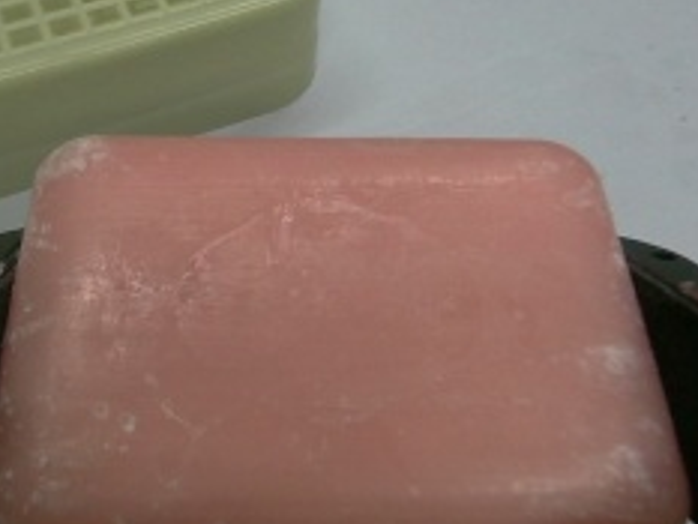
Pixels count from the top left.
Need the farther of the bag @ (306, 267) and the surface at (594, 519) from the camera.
can't see any bag
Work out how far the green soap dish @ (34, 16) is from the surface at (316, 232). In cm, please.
11.4 centimeters
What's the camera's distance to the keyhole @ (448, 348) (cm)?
not in frame
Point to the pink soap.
(328, 348)
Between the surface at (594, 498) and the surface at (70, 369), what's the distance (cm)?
5.4 centimeters
